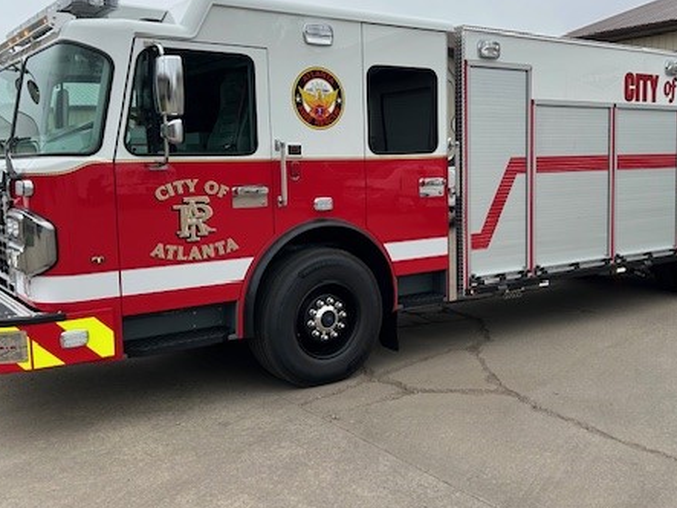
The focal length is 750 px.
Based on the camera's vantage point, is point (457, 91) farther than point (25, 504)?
Yes

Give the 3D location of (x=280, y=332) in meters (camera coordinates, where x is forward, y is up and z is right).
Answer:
(5.19, -0.53, -0.39)

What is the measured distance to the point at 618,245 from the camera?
720 centimetres

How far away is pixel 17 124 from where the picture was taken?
5.15 metres

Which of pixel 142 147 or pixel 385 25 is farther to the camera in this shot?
pixel 385 25

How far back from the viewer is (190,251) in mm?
4901

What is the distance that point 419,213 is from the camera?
5.86 meters

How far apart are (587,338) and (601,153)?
175 cm

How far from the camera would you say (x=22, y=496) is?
13.2 ft

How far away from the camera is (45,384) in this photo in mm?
5846

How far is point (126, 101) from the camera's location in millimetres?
4579

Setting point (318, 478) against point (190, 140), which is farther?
point (190, 140)

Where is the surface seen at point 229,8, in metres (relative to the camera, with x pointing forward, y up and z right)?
(4.89, 1.60, -0.70)

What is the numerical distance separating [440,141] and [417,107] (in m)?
0.33

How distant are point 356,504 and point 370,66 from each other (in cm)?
314

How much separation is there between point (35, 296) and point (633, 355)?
454cm

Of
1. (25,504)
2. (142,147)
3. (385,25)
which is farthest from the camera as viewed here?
(385,25)

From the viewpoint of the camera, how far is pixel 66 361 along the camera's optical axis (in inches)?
178

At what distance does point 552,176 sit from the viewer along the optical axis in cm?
660

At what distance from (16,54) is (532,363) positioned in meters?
4.53

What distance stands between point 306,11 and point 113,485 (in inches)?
128

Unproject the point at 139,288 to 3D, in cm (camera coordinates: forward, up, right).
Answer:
(476, -21, -122)

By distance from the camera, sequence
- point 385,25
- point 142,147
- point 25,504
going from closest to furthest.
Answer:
point 25,504 → point 142,147 → point 385,25
